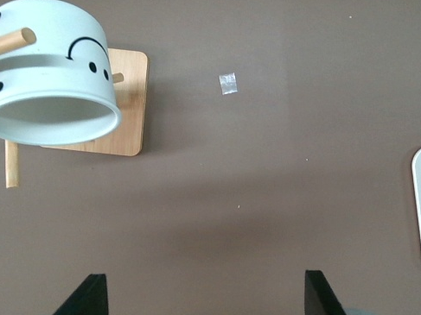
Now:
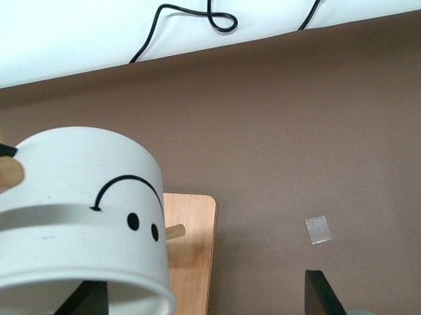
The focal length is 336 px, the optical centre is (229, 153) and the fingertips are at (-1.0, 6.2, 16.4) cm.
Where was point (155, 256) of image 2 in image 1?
[108, 88]
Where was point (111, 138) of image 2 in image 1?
[69, 9]
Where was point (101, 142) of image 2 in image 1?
[63, 12]
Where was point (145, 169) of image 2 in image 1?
[96, 33]
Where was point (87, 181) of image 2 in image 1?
[60, 40]
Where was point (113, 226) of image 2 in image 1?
[82, 69]
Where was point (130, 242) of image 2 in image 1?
[93, 79]
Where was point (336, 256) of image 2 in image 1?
[239, 104]
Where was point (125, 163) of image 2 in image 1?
[83, 28]
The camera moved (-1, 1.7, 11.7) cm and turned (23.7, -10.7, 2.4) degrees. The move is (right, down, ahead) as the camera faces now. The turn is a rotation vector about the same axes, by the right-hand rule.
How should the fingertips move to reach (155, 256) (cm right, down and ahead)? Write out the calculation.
Match in image 1: (108, 88)
Lens distortion: small
With the camera's turn undone = (108, 88) rotated by (-23.7, 10.7, -2.4) degrees = (176, 233)
Shift in y = 233 - 256 = -23 px
Pixels from centre = 233 - 153 = 80 px
Depth = (focal length × move down - pixels from centre × move ahead) / shift = (336 × 1.7 - 80 × 11.7) / (-23) = (571.2 - 936) / (-23) = -364.8 / (-23) = 15.9 cm
Right of the camera = (x - centre x) × depth / focal length = (155 - 229) × 15.9 / 336 = -3.5 cm
Down from the camera = (y - centre y) × depth / focal length = (256 - 153) × 15.9 / 336 = 4.9 cm
Offset = (right, down, depth) - fingertips = (-3.5, 4.9, 15.9) - (-1.0, 6.2, 16.4) = (-2.5, -1.3, -0.5) cm
Between the fingers? maybe
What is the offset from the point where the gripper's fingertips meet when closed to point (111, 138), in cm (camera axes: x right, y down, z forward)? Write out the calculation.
Match in image 1: (69, 9)
Lens distortion: small
With the camera's turn undone = (69, 9) rotated by (-23.7, 10.7, -2.4) degrees = (147, 165)
Shift in x = 147 - 111 = 36 px
Pixels from centre = 147 - 229 = -82 px
Depth = (focal length × move right - pixels from centre × move ahead) / shift = (336 × (-1) - (-82) × 11.7) / 36 = (-336 - (-959.4)) / 36 = 623.4 / 36 = 17.3 cm
Right of the camera = (x - centre x) × depth / focal length = (111 - 229) × 17.3 / 336 = -6.1 cm
Down from the camera = (y - centre y) × depth / focal length = (138 - 153) × 17.3 / 336 = -0.8 cm
Offset = (right, down, depth) - fingertips = (-6.1, -0.8, 17.3) - (-1.0, 6.2, 16.4) = (-5.1, -7.0, 0.9) cm
Between the fingers? no
